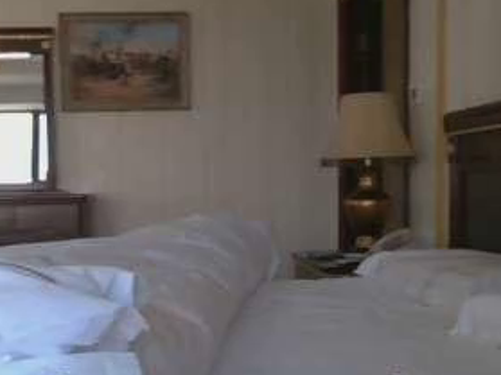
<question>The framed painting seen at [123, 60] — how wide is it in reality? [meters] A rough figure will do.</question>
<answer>0.8 m</answer>
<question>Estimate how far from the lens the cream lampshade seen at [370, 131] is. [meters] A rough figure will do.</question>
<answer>3.1 m</answer>
